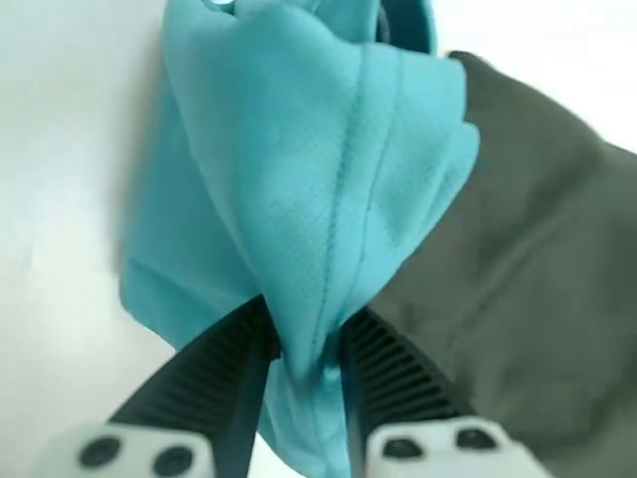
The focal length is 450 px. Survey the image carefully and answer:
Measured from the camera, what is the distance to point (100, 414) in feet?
0.82

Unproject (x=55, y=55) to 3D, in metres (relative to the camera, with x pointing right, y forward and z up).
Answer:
(-0.121, 0.212, 0.083)

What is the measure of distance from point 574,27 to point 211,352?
0.23m

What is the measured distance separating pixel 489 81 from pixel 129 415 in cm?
23.0

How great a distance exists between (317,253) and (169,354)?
17.3 centimetres

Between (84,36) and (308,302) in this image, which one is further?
(84,36)

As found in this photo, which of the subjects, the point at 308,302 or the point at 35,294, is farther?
the point at 35,294

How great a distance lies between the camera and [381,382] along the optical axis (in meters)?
0.09

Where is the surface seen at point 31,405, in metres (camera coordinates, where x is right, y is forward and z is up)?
(-0.154, 0.247, -0.094)

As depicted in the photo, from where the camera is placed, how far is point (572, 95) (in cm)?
23.1

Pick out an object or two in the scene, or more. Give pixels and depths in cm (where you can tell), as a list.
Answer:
- teal shirt (318, 198): 10.0 cm
- dark grey shirt (528, 279)

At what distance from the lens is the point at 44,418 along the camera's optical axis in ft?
0.82

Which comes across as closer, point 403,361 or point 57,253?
point 403,361

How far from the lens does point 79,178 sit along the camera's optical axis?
224 millimetres

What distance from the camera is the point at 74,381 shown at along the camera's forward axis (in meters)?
0.24

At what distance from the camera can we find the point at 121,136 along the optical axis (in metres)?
0.22

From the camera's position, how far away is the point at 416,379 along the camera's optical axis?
9.4 centimetres

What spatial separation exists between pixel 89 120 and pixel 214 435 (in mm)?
189
